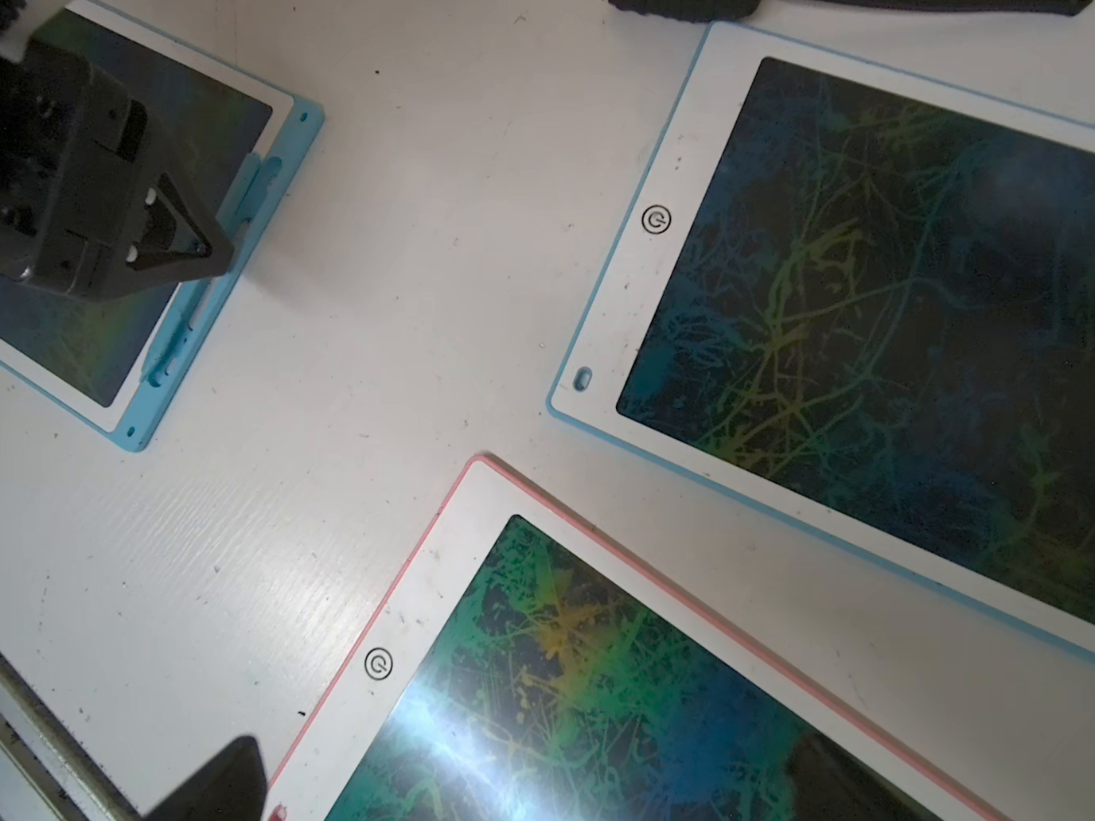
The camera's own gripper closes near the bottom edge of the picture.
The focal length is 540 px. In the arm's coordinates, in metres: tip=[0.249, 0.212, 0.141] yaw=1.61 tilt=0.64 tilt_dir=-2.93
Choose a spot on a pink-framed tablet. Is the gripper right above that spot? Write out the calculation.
Pink-framed tablet: pixel (531, 785)
Where the gripper would land: (553, 657)
Gap right in the picture: about -0.009 m
Gap up in the picture: about -0.046 m
Picture right, in the arm's axes = (cos(yaw), sin(yaw)) = (cos(1.61), sin(1.61)) = (-0.039, 0.999)
Picture up, in the arm's axes = (-sin(yaw), cos(yaw)) = (-0.999, -0.039)
Move = gap right * picture right + gap up * picture up = -0.009 * (-0.039, 0.999) + (-0.046) * (-0.999, -0.039) = (0.046, -0.007) m
Goal = tip + move = (0.249, 0.212) + (0.046, -0.007) = (0.295, 0.205) m
Distance to move = sqrt(0.046^2 + (-0.007)^2) = 0.047 m
Lined up (within 0.02 m)? 0.047 >= 0.02, so no
